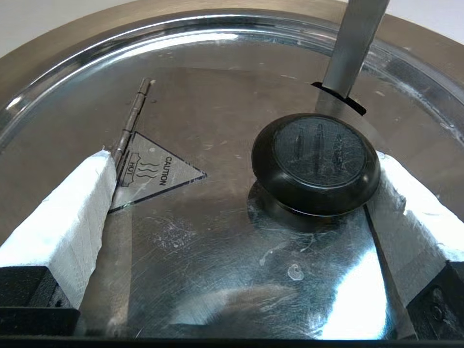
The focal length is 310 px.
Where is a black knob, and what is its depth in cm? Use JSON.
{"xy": [315, 160], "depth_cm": 10.6}
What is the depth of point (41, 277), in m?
0.079
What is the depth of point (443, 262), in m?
0.084
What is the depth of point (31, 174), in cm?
13.8
